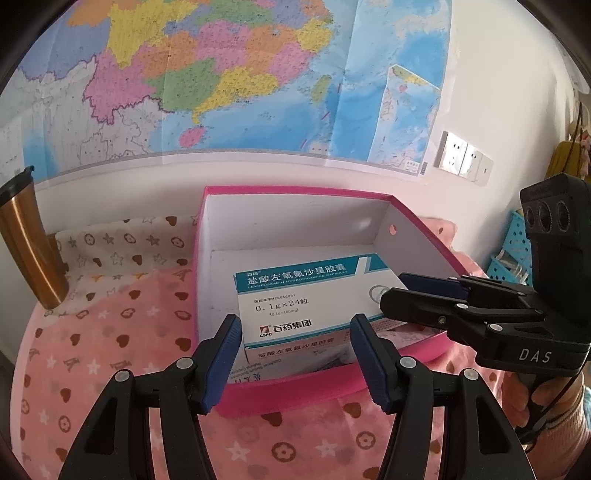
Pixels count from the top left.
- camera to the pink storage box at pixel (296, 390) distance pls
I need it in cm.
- ~13.0 centimetres.
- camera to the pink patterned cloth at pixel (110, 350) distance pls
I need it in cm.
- ~17.8 centimetres.
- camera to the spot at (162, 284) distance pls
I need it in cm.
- ~27.1 centimetres.
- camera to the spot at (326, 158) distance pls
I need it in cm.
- ~32.4 centimetres.
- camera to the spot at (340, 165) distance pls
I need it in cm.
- ~33.8 centimetres.
